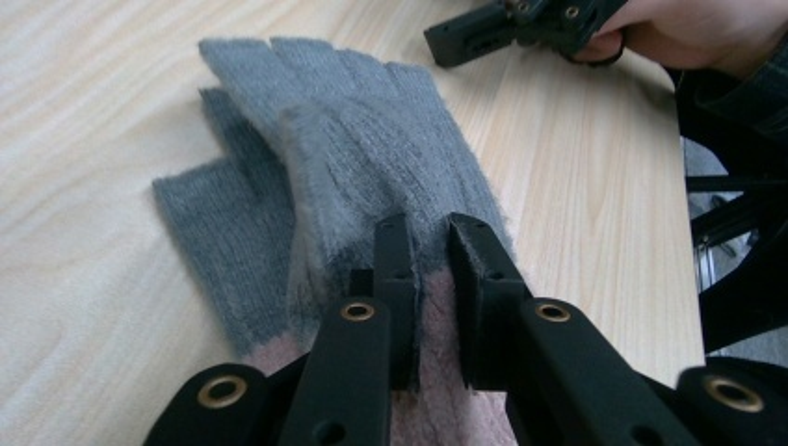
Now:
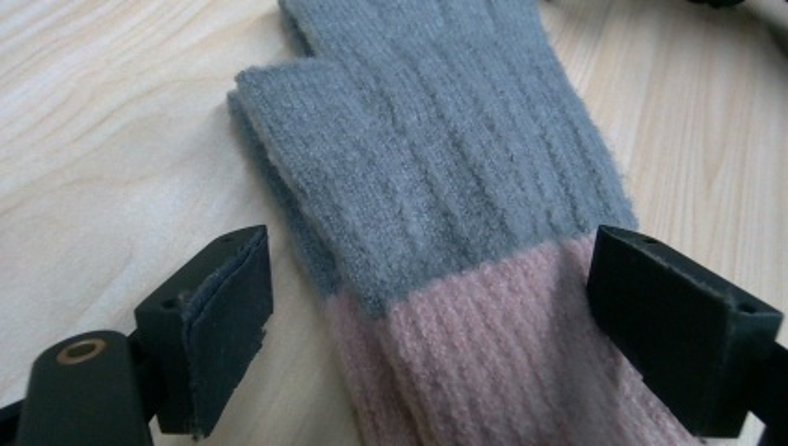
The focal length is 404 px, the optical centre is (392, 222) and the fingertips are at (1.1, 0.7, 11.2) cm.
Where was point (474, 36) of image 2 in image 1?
[383, 96]
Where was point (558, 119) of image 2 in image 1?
[449, 172]
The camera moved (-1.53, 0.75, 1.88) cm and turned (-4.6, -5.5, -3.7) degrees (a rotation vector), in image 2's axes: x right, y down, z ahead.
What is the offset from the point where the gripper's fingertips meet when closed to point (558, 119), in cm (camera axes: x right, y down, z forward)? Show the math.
Match in image 1: (449, 172)
Lens distortion: small
Without the rotation = (449, 172) rotated by (4.6, 5.5, 3.7) degrees = (495, 143)
Parallax in x = 495 − 558 = -63 px
Pixels from centre = 495 − 392 = 103 px
Depth = (focal length × move right − pixels from centre × move ahead) ÷ parallax = (404 × (-1.53) − 103 × 1.88) ÷ (-63) = (-618.12 − 193.64) ÷ (-63) = -811.76 ÷ (-63) = 12.9 cm
Right of the camera = (x − centre x) × depth ÷ focal length = (558 − 392) × 12.9 ÷ 404 = 5.3 cm
Down from the camera = (y − centre y) × depth ÷ focal length = (119 − 222) × 12.9 ÷ 404 = -3.3 cm
From the fingertips = (right, down, depth) − fingertips = (5.3, -3.3, 12.9) − (1.1, 0.7, 11.2) = (4.2, -4.0, 1.7) cm
Between the fingers? no
